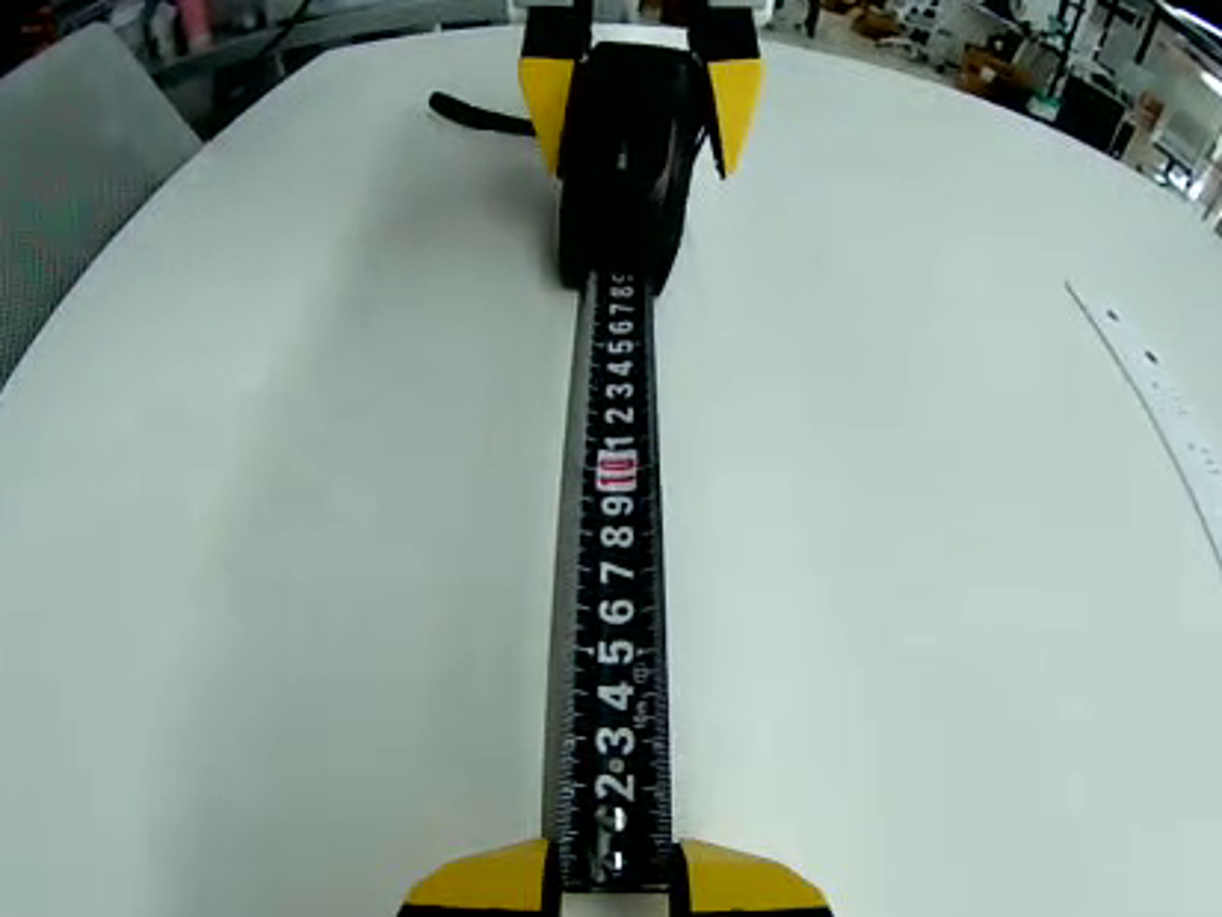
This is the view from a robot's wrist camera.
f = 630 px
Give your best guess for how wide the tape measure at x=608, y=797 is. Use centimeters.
2.3
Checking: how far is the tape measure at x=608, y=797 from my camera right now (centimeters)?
11.8
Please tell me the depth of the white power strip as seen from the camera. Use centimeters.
23.7
